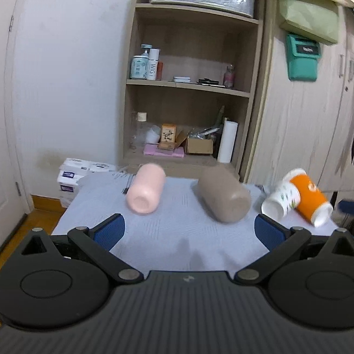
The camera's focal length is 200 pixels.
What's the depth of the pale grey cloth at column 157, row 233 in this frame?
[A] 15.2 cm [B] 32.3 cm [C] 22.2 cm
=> B
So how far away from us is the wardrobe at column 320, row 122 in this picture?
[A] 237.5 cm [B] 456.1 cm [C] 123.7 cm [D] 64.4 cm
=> D
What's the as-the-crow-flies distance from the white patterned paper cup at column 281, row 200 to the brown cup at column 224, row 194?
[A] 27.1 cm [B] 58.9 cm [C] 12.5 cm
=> C
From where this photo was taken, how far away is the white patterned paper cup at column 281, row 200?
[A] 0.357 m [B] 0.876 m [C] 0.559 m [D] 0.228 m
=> A
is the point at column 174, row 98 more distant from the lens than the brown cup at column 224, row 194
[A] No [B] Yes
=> B
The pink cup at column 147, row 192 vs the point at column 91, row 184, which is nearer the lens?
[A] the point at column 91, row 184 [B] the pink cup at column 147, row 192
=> B
